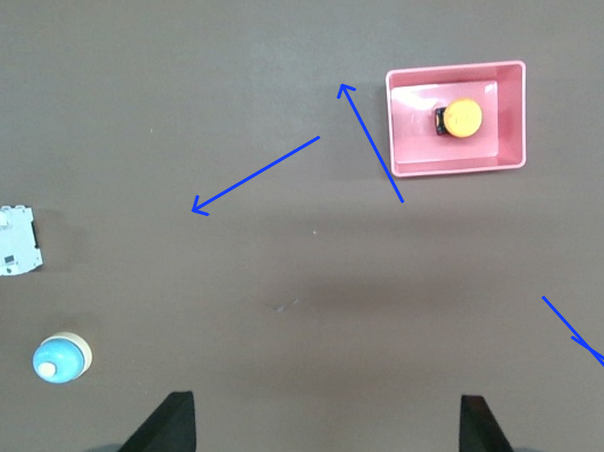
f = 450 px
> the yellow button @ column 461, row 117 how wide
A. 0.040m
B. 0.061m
A
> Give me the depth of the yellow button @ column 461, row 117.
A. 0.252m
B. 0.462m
B
